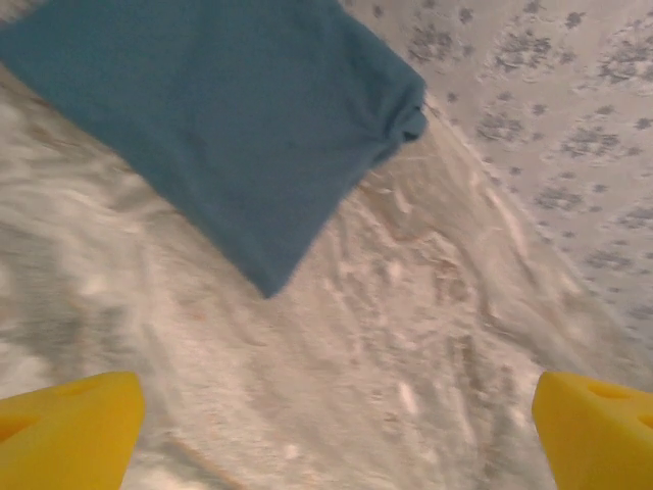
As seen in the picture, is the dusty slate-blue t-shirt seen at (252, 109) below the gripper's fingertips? Nope.
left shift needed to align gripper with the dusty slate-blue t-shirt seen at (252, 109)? yep
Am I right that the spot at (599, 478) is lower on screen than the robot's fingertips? Yep.
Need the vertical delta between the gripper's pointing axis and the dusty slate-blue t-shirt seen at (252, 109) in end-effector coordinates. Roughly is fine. Looks like 37 millimetres up.
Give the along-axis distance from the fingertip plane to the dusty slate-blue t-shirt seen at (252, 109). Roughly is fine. About 227 millimetres, forward only.
